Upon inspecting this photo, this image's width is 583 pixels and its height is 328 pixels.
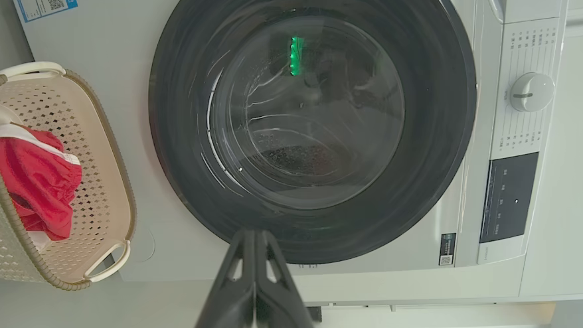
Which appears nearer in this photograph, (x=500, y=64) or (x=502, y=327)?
(x=500, y=64)

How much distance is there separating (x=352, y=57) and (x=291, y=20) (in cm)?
9.9

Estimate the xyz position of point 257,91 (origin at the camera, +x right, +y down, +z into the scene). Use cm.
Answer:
(-5.3, -11.3, 52.1)

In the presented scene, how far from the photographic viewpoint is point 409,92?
479mm

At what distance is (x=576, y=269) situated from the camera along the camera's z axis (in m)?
1.104

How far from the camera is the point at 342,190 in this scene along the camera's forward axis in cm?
53.6

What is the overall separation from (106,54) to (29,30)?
123mm

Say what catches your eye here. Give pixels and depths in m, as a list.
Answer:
- drum [292, 155]: 0.544 m

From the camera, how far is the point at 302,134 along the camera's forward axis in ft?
1.758

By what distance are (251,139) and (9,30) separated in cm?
40.8

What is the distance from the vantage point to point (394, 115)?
0.499 metres

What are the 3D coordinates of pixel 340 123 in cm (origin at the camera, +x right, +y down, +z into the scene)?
(7.6, -6.2, 52.3)

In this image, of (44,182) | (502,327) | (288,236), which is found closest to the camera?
(44,182)

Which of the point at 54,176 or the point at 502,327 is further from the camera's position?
the point at 502,327

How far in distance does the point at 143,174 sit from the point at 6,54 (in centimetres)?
26.7

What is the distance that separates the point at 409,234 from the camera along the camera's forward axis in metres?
0.565

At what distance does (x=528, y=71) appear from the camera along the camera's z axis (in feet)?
1.673

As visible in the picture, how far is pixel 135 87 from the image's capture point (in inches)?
19.60
